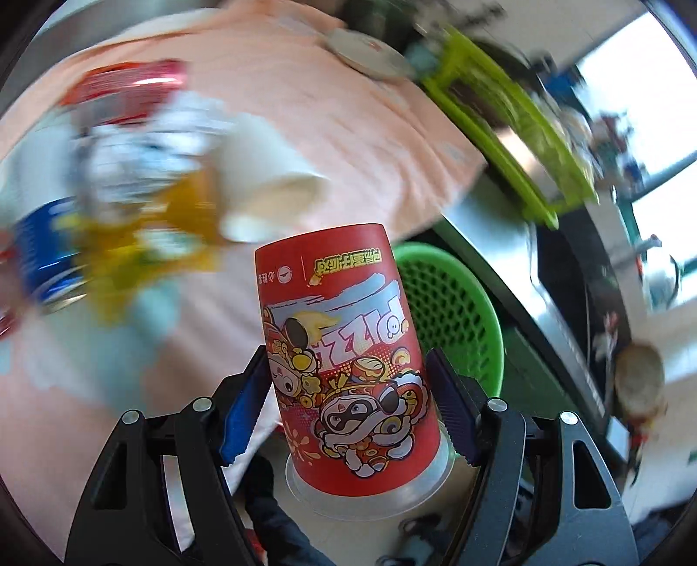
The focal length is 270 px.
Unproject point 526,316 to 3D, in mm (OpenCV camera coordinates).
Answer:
(292, 58, 376)

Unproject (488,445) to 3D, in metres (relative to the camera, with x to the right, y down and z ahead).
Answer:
(0.040, 0.048, 0.060)

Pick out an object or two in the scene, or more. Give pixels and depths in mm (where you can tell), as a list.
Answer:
- pink towel [340,113]: 292 mm
- yellow wrapper [144,235]: 98 mm
- red cartoon-printed cup [344,353]: 87 mm
- white paper cup [266,192]
- blue can [48,257]
- basket [453,305]: 395 mm

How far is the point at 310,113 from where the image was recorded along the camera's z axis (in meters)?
0.27

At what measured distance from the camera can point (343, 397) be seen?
0.09 metres

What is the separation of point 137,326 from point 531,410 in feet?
2.88

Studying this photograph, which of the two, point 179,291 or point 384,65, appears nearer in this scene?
point 179,291

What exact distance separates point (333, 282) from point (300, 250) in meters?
0.02

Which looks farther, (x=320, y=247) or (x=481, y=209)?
(x=481, y=209)

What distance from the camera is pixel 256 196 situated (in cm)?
14.5

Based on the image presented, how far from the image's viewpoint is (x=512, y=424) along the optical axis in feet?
0.20

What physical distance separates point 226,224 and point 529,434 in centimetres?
18.5

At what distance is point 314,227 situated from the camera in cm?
22.0

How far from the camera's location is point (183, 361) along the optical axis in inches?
5.55

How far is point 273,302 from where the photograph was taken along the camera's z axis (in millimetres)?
94

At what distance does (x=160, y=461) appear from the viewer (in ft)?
0.18

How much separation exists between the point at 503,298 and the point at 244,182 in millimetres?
389

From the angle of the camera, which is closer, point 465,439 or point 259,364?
point 465,439
